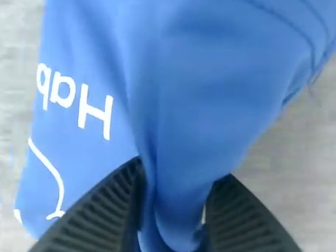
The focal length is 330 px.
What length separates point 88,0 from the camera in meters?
0.14

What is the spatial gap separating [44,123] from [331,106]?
0.15m

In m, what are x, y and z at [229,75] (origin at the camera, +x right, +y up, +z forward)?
(0.023, 0.018, 0.120)

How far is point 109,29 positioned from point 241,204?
91mm

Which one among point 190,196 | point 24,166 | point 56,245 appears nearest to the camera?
point 56,245

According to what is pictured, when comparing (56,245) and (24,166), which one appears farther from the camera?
(24,166)

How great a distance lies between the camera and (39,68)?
168 mm

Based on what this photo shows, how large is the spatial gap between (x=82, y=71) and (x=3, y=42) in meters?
0.05

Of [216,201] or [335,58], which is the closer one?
[216,201]

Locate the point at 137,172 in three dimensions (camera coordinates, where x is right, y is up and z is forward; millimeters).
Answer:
(-11, -16, 121)

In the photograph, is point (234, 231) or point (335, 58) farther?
point (335, 58)

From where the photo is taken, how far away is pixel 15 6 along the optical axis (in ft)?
0.54

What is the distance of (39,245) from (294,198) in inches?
5.93

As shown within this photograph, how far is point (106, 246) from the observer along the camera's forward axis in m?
0.09

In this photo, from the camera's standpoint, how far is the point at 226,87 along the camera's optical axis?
0.12 meters

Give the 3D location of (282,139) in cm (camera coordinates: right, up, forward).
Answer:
(6.3, -0.8, 17.9)

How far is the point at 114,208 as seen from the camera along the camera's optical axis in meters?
0.10

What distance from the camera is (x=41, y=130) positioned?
17.2 cm

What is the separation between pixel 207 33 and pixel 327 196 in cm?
12.9

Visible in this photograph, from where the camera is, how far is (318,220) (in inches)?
7.75

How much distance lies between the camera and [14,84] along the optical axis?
18.0cm

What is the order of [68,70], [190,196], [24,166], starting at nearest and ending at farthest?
1. [190,196]
2. [68,70]
3. [24,166]

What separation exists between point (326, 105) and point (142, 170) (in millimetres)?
106
